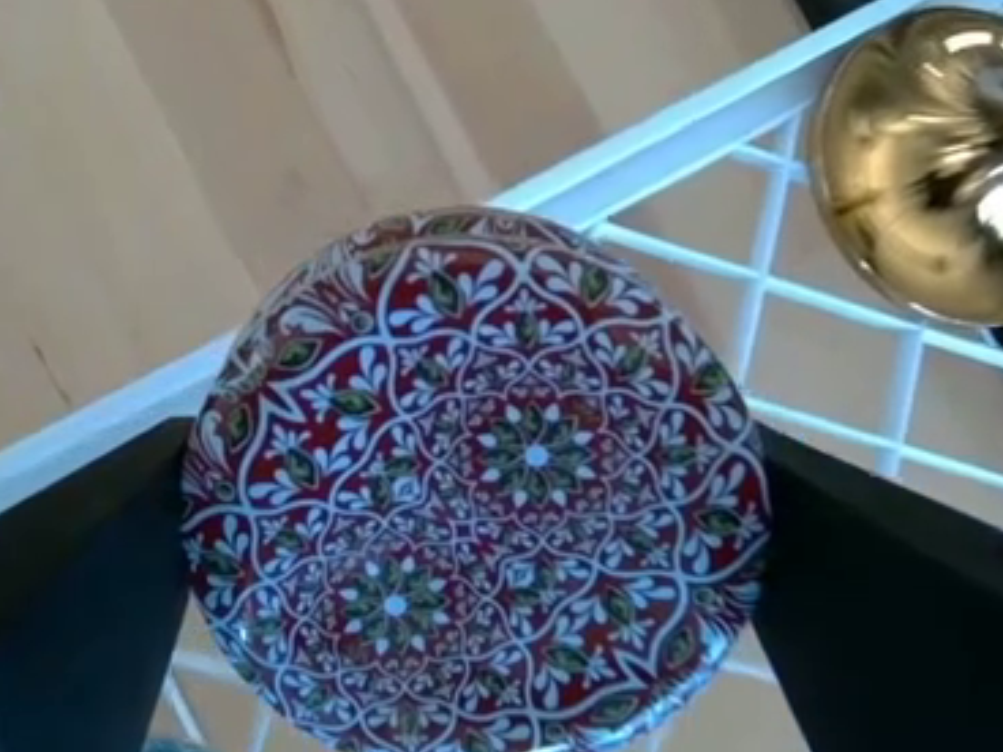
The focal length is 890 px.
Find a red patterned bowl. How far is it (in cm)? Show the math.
Location: (478, 521)
Edge pixels: (267, 302), (674, 709)
Apparent size = √((674 - 267)² + (709 - 302)²) = 576 px
Physical size ≈ 5.8 cm
Depth = focal length × physical size / apparent size = 890 × 5.8 / 576 = 9.0 cm
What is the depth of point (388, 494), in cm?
8.8
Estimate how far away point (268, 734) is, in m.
0.290
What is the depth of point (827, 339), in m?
0.333
